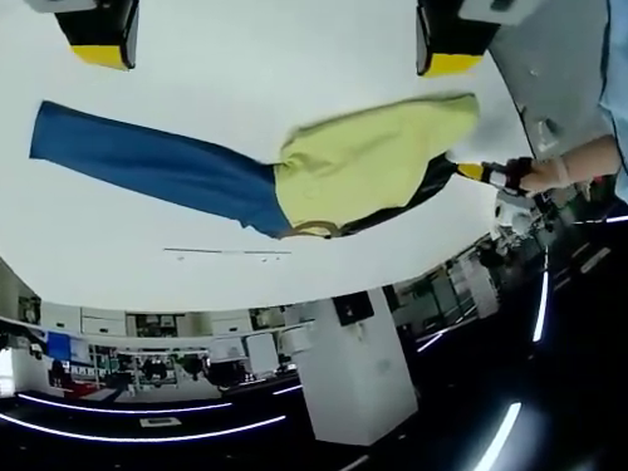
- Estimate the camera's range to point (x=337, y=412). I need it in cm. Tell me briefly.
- Around 285.3 cm.
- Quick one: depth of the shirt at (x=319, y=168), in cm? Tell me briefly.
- Roughly 32.8 cm from the viewpoint.
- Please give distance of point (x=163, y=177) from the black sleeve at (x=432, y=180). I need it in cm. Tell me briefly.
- Looks like 46.2 cm.
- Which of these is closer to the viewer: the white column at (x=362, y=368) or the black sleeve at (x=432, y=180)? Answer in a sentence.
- The black sleeve is closest.
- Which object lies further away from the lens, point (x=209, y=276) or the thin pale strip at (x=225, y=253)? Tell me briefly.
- Probably point (x=209, y=276).
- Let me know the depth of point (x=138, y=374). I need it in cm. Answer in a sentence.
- The depth is 415.0 cm.
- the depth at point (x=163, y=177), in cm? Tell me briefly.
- 25.9 cm from the camera.
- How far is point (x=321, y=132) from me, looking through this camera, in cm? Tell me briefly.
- Somewhere near 27.5 cm.
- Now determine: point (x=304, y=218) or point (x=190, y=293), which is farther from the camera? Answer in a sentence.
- Point (x=190, y=293) lies farther out.
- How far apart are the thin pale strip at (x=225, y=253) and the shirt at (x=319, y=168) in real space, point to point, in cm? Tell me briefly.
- Just about 30.1 cm.
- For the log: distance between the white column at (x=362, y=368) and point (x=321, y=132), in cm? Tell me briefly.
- Looks like 306.4 cm.
